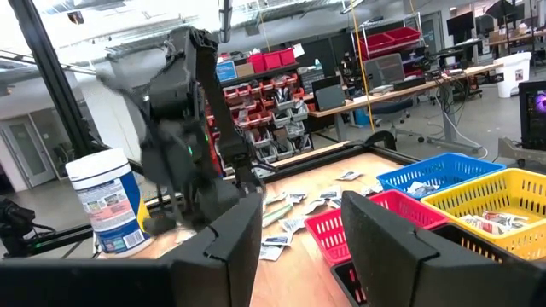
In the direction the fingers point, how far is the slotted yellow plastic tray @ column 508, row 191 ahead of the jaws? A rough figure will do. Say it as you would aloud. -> Two hundred fifty-two millimetres
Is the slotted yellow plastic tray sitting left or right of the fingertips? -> Right
